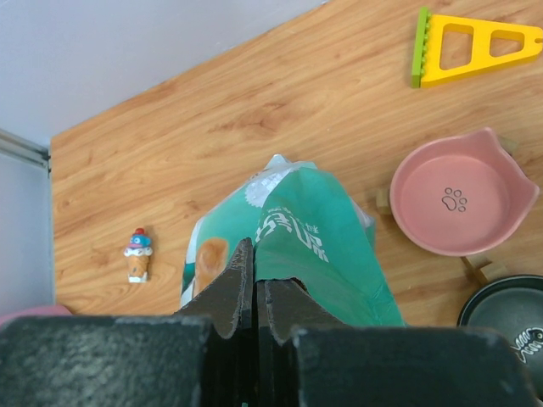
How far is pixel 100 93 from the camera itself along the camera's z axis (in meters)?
0.622

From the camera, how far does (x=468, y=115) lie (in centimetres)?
44.6

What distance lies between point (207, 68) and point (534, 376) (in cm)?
58.2

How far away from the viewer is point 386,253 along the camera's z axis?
43.9 centimetres

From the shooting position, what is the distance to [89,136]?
0.662 meters

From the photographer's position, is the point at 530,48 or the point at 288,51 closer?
the point at 530,48

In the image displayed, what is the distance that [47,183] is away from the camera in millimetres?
716

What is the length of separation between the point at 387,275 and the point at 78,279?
19.01 inches

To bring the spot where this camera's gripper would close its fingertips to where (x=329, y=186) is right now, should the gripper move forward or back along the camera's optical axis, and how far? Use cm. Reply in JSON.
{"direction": "forward", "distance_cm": 5.5}

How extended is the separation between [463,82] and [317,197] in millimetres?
365

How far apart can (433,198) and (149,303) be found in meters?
0.409

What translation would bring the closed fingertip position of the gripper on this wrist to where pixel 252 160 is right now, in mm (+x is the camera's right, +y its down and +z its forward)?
(-21, -81, 383)

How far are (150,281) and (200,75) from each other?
13.51 inches

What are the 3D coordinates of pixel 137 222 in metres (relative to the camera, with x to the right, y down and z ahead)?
(-0.215, 0.030, 0.578)

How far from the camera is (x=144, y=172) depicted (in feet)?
1.958

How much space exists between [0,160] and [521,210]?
2.607 feet

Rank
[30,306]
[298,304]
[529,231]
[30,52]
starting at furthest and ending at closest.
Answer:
[30,306] > [30,52] > [529,231] > [298,304]

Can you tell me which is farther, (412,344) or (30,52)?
(30,52)

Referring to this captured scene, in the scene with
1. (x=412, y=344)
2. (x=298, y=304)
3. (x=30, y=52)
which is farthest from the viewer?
(x=30, y=52)

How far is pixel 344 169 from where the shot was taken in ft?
1.583

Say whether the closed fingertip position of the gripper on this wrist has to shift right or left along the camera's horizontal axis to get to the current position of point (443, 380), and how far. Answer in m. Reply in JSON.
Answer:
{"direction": "right", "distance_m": 0.022}

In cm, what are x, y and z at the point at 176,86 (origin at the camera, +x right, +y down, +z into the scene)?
(-16.3, -20.0, 61.8)

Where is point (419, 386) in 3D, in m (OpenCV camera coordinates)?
(0.013, 0.016, 0.031)

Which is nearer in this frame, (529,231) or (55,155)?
(529,231)

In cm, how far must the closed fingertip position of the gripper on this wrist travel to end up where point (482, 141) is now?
32.8

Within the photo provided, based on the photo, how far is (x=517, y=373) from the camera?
0.032m

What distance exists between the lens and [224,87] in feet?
1.909
